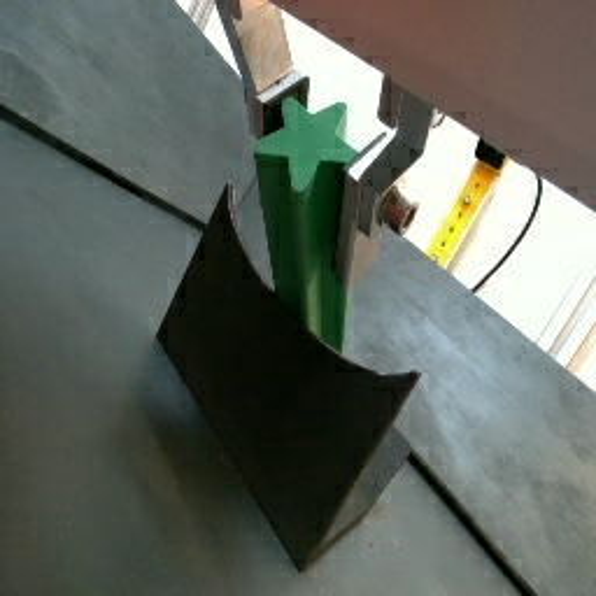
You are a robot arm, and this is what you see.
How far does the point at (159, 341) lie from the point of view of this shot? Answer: 7.9 inches.
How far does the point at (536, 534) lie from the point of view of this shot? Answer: 12.0 inches.
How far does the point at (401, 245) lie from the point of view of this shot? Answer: 19.6 inches.
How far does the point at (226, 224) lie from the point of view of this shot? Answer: 7.3 inches.
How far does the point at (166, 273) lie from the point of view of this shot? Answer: 11.1 inches.
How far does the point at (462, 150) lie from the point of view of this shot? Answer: 22.9 inches.
